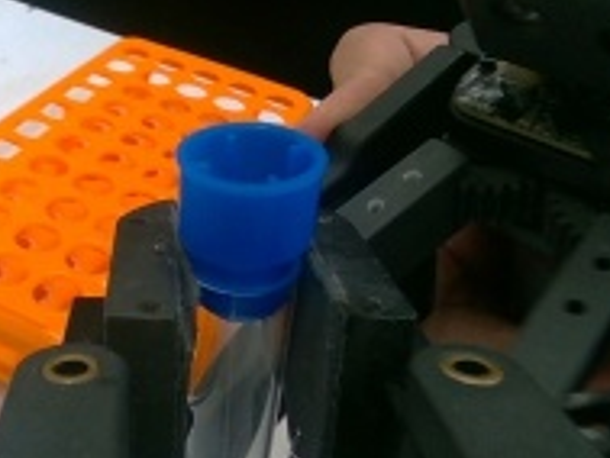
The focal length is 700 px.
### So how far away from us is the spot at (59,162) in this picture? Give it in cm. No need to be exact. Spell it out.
thirty centimetres

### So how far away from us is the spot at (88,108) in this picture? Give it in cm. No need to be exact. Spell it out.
thirty-four centimetres

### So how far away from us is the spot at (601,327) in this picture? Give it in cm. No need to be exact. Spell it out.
twelve centimetres

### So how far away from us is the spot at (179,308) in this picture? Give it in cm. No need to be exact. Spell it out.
eight centimetres

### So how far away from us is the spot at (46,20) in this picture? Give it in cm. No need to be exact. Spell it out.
fifty-two centimetres

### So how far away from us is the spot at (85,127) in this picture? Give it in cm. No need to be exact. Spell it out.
thirty-two centimetres

